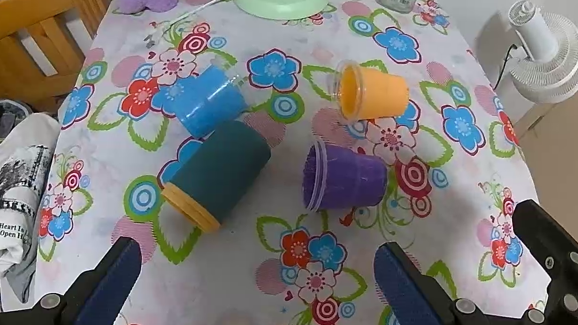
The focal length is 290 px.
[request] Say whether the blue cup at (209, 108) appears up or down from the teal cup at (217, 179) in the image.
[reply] up
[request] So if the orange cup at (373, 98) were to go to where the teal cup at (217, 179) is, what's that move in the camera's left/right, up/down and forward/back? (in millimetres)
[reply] left by 166, down by 86, back by 31
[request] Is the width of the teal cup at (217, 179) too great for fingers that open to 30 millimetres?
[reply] Yes
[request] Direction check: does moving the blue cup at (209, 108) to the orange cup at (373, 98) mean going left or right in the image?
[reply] right
